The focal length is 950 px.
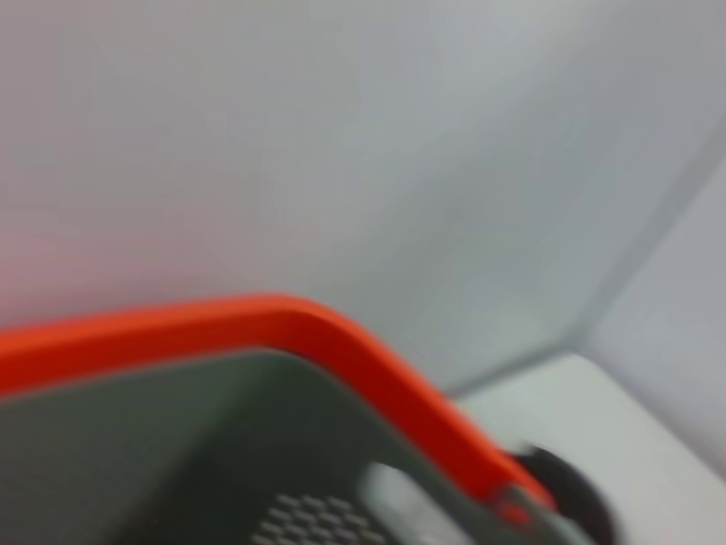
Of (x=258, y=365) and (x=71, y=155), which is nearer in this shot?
(x=71, y=155)

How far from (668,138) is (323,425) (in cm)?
42.2

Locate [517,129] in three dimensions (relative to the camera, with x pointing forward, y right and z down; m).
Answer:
(0.550, 0.088, -0.082)

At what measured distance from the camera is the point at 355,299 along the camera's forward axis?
550 millimetres

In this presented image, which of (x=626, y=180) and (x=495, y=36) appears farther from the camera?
(x=626, y=180)

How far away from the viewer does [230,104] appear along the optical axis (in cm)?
36.5

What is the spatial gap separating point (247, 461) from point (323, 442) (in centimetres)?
4.2

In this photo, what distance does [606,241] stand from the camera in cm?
78.1

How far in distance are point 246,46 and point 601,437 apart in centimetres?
56.7

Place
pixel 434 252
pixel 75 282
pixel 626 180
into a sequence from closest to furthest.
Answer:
pixel 75 282 → pixel 434 252 → pixel 626 180

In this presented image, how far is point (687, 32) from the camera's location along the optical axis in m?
0.627

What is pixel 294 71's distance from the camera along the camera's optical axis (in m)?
0.379

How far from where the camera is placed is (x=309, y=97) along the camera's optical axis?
0.396m

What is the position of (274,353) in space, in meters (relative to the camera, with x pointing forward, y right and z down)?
(0.417, -0.039, 0.035)

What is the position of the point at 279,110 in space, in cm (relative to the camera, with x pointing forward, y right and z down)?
(38.8, -3.4, -6.6)

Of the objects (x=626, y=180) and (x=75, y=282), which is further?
(x=626, y=180)

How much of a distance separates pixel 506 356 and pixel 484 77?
0.360 metres

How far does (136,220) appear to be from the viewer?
370mm

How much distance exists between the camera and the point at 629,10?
0.552m

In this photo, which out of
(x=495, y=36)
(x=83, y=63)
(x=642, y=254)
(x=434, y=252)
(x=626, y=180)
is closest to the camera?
(x=83, y=63)

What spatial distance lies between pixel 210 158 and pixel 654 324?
607 millimetres

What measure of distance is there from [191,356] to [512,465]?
0.138 m

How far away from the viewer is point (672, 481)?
80.8cm
